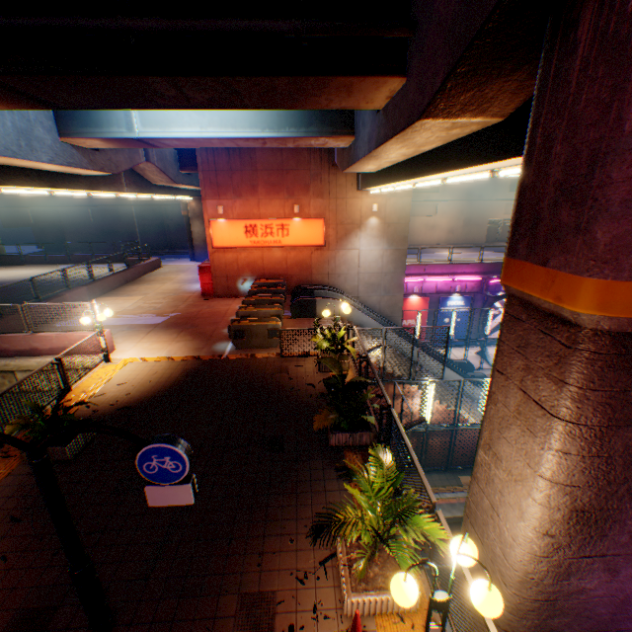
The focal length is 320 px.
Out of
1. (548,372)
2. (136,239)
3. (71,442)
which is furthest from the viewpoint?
(136,239)

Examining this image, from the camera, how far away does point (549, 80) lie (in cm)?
312

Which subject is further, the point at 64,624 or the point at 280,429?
the point at 280,429

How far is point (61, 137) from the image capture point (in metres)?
10.3

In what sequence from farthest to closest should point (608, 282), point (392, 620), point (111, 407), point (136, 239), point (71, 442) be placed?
point (136, 239) > point (111, 407) > point (71, 442) > point (392, 620) > point (608, 282)

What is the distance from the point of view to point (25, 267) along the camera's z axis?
3120cm

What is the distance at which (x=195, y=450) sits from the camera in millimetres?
7613

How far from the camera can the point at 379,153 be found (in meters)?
8.54

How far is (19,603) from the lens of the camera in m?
4.72

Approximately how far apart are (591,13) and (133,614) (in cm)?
870

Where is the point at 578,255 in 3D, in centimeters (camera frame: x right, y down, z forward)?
(238, -55, 287)

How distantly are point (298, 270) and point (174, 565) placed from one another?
53.4ft

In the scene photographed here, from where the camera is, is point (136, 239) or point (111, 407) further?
point (136, 239)

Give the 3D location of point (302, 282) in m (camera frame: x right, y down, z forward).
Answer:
(-0.85, -2.11, 20.14)

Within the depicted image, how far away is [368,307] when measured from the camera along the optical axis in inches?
817

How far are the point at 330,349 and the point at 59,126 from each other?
11353 mm

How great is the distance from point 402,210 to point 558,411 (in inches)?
689

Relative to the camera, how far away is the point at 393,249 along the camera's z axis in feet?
64.7

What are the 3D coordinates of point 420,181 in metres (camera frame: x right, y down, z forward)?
(3.34, -4.32, 10.13)

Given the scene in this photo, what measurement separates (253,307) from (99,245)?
128ft

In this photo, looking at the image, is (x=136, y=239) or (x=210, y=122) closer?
(x=210, y=122)

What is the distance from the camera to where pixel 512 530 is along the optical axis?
13.5 feet

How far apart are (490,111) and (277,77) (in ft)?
11.7
